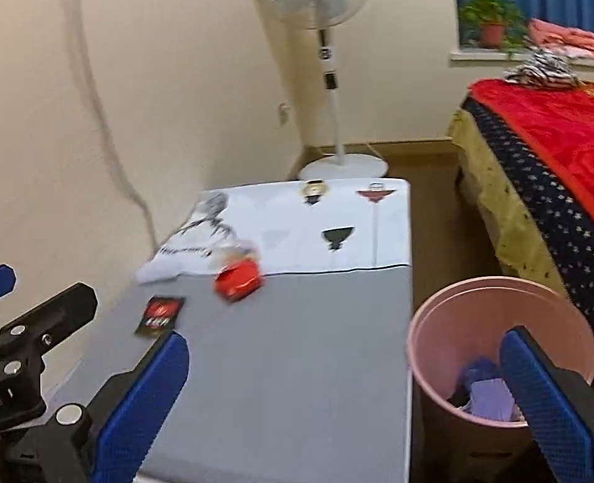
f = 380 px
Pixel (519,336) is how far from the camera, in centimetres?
9.5 centimetres
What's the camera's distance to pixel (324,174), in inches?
63.8 inches
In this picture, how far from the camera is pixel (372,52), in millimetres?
1549 millimetres
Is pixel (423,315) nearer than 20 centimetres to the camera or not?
no
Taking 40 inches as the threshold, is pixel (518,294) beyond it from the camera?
no
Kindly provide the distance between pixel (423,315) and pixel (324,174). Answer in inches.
47.5 inches
